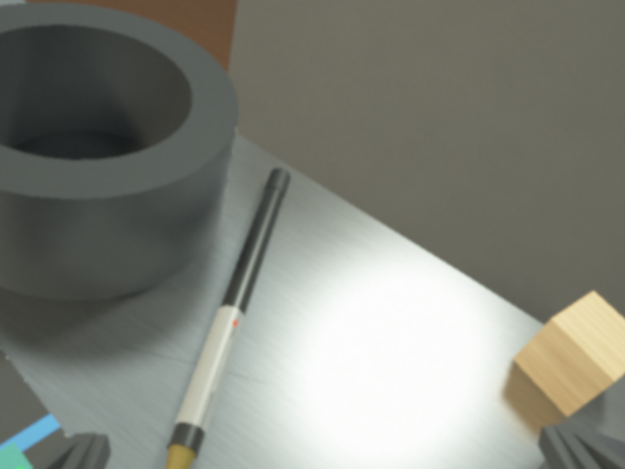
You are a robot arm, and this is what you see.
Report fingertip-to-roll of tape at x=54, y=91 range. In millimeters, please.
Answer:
approx. 186 mm
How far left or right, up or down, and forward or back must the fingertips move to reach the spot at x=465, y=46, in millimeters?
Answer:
right 138 mm, up 45 mm, forward 419 mm
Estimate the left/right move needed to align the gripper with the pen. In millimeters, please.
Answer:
left 30 mm
